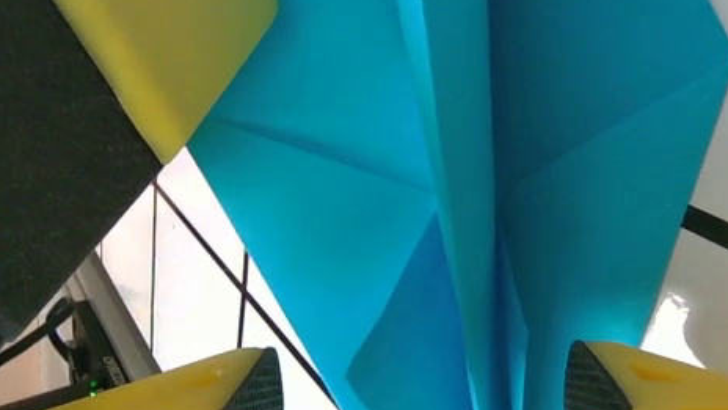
<question>how far do I still have to push forward to be even with the creased paper plane near (378, 80)
[a] 119 mm [b] 70 mm [c] 42 mm</question>
<answer>c</answer>
<question>How far is the creased paper plane near (378, 80) laterally from where the fingertips are? Measure in millimetres.</question>
<answer>Left: 8 mm</answer>
<question>From the gripper's perspective, how far above or below its aim is the creased paper plane near (378, 80)?
[a] up: 32 mm [b] down: 32 mm</question>
<answer>a</answer>
